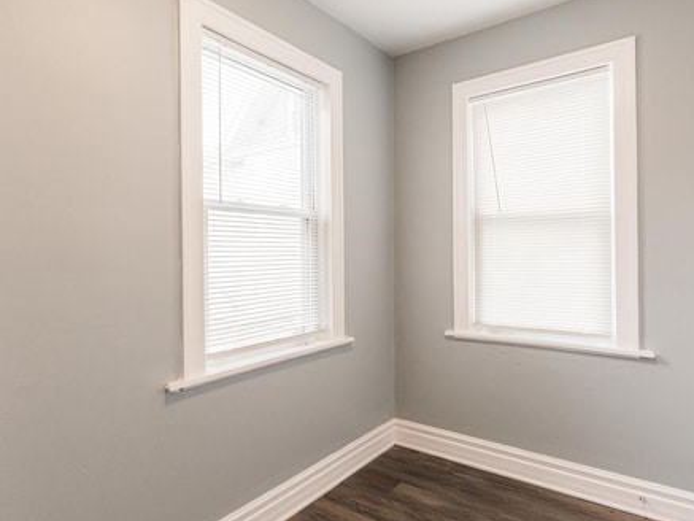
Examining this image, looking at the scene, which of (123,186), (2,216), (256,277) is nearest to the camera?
(2,216)

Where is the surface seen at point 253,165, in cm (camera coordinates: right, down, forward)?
(-44, -46, 211)

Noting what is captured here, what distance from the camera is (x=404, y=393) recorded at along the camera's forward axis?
2.91m

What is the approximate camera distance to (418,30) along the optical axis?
259cm

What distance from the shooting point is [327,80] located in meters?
2.42

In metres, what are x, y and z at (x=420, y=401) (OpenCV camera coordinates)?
(0.50, 0.93, 2.83)

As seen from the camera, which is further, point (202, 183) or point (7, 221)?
point (202, 183)

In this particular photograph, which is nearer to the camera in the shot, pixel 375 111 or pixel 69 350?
pixel 69 350

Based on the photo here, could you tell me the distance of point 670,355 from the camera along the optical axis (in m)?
1.95

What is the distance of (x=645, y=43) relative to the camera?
6.49ft

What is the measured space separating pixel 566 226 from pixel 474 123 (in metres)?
0.86

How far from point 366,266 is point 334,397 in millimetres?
812

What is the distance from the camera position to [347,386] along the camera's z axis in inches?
101

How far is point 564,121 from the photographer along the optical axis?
2269mm

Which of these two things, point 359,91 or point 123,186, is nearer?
point 123,186

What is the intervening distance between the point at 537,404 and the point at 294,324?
143 centimetres

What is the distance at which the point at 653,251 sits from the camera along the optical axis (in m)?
1.98

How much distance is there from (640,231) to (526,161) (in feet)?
2.38

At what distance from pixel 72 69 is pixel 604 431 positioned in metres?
2.79

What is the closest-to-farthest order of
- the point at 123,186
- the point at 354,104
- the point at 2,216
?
the point at 2,216
the point at 123,186
the point at 354,104

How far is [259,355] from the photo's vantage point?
2133 mm

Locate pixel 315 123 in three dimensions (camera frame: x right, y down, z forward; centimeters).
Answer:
(-17, -78, 243)

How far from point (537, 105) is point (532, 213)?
0.62m
